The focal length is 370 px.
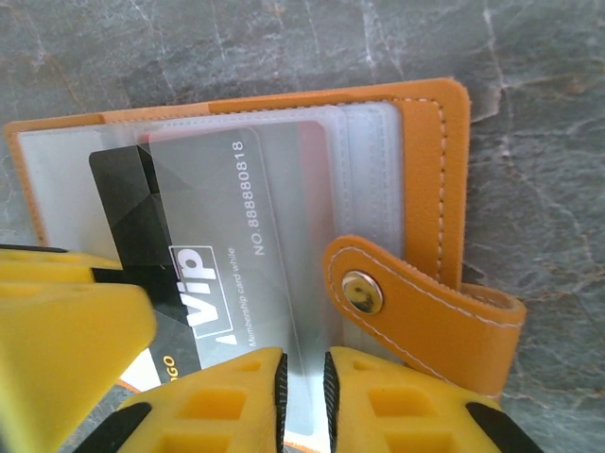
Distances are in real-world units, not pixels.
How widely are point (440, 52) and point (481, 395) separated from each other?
0.207ft

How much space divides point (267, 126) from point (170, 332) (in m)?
0.071

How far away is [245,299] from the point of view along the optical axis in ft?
0.311

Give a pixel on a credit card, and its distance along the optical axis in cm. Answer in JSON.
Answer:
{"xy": [227, 235], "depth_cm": 9.1}

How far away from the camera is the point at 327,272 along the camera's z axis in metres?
0.079

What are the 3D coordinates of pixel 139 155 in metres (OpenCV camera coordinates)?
(-0.043, -0.018, 0.095)

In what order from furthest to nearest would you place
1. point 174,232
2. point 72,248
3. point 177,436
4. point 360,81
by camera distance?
point 72,248
point 174,232
point 360,81
point 177,436

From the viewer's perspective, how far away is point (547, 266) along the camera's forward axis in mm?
70

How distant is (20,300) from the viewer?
0.250 ft

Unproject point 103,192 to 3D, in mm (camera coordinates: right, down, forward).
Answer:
(-57, -9, 104)

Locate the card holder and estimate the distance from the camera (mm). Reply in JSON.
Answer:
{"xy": [428, 161], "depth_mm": 69}

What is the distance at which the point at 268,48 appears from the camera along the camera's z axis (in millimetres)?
84

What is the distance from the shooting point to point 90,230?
12.2 centimetres

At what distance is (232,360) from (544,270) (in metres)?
0.066

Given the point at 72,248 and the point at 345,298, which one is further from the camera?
the point at 72,248

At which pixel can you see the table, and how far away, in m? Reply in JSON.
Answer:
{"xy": [529, 124], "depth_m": 0.065}

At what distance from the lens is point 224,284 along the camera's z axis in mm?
96

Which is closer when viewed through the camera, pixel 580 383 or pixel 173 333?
pixel 580 383

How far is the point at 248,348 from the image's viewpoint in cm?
10.0

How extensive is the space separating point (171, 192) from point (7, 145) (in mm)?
109
